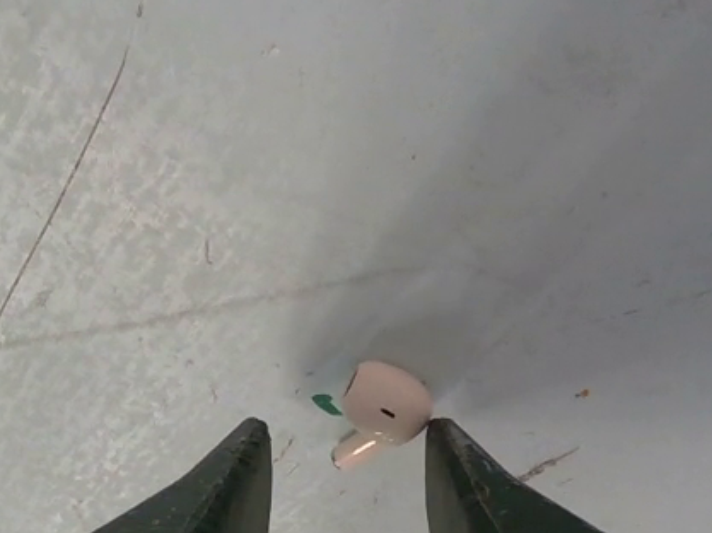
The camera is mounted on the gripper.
Q: Does the beige earbud measure wider than 3 centimetres across? Yes or no?
A: no
Q: what depth is the beige earbud at
Roughly is fine.
A: 15 centimetres
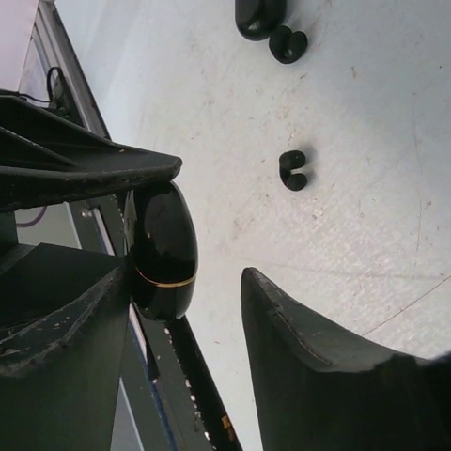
Q: Does the small black curled earbud at pixel 286,42 measure wider than 4 centimetres across? Yes or no?
A: no
Q: what depth is the small black curled earbud at pixel 286,42 at
Roughly is fine.
A: 27 centimetres
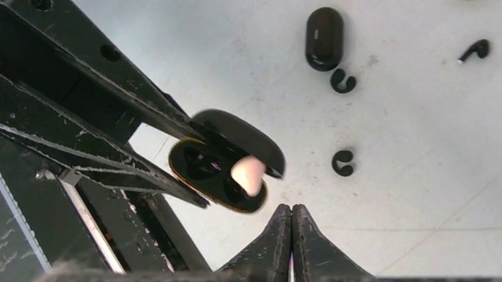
Q: what depth is the small black curled earbud at pixel 337,77 at
Roughly is fine.
A: 37 centimetres
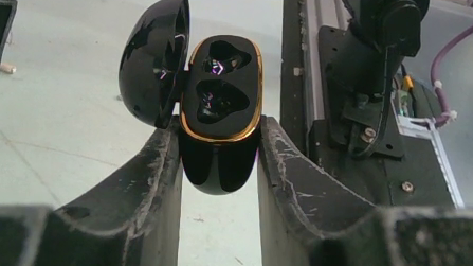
Q: what depth is the glossy black dome at pixel 155,53 at
Roughly is fine.
A: 12 centimetres
